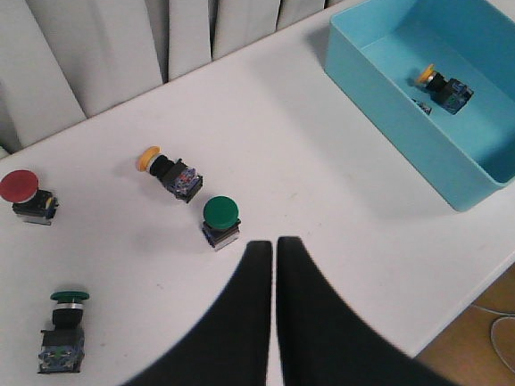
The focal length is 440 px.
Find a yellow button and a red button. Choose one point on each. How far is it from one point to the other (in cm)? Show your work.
Yellow button: at (167, 168), depth ~ 55.0 cm
Red button: at (22, 194), depth ~ 46.7 cm
Gap across the image ~ 13.2 cm
Depth gap = 55.0 - 46.7 = 8.3 cm
Total distance = sqrt(gap across the image**2 + depth gap**2) = sqrt(13.2**2 + 8.3**2) = 15.6 cm
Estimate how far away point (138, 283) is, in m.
0.51
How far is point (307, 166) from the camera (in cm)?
60.9
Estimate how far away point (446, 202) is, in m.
0.60
